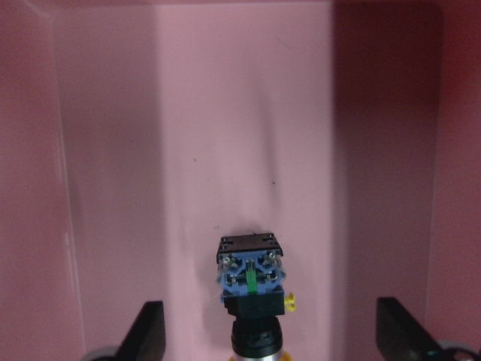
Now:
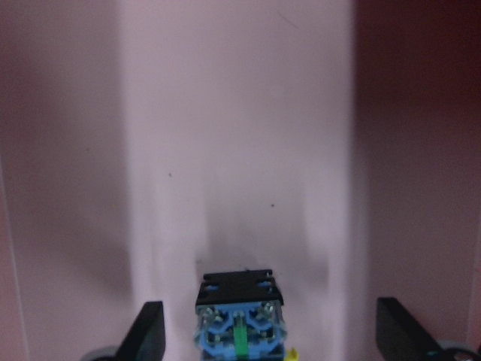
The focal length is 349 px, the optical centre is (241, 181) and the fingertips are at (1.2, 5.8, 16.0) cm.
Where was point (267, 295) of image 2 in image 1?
[271, 246]
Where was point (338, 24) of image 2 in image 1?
[320, 44]
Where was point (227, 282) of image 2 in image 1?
[240, 240]
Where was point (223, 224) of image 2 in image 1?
[236, 198]
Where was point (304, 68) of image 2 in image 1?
[295, 77]
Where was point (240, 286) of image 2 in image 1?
[250, 243]
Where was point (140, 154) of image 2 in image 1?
[173, 144]
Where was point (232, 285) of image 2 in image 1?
[244, 242]
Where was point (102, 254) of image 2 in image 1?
[142, 222]
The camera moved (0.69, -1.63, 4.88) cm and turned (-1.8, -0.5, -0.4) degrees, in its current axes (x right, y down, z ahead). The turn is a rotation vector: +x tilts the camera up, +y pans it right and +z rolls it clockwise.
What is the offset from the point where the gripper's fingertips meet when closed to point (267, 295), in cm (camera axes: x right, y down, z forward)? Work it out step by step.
Same point in image 1: (271, 246)
Lens distortion: small
Without the rotation = (271, 246) rotated by (1.8, 0.5, 0.4) degrees = (273, 235)
Parallax in y = 235 - 295 = -60 px
Pixels from centre = 235 - 181 = 54 px
Depth = (focal length * move down - pixels from centre * move ahead) / parallax = (349 * (-1.63) - 54 * 4.88) / (-60) = (-568.87 - 263.52) / (-60) = -832.39 / (-60) = 13.9 cm
Right of the camera = (x - centre x) * depth / focal length = (267 - 241) * 13.9 / 349 = 1.0 cm
Down from the camera = (y - centre y) * depth / focal length = (295 - 181) * 13.9 / 349 = 4.5 cm
Offset = (right, down, depth) - fingertips = (1.0, 4.5, 13.9) - (1.2, 5.8, 16.0) = (-0.2, -1.3, -2.1) cm
Between the fingers? maybe
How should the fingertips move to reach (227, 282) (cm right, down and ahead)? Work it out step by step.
Same point in image 1: (240, 240)
Lens distortion: small
Without the rotation = (240, 240) rotated by (1.8, 0.5, 0.4) degrees = (243, 229)
Parallax in y = 229 - 282 = -53 px
Pixels from centre = 229 - 181 = 48 px
Depth = (focal length * move down - pixels from centre * move ahead) / parallax = (349 * (-1.63) - 48 * 4.88) / (-53) = (-568.87 - 234.24) / (-53) = -803.11 / (-53) = 15.2 cm
Right of the camera = (x - centre x) * depth / focal length = (227 - 241) * 15.2 / 349 = -0.6 cm
Down from the camera = (y - centre y) * depth / focal length = (282 - 181) * 15.2 / 349 = 4.4 cm
Offset = (right, down, depth) - fingertips = (-0.6, 4.4, 15.2) - (1.2, 5.8, 16.0) = (-1.8, -1.4, -0.8) cm
Between the fingers? maybe
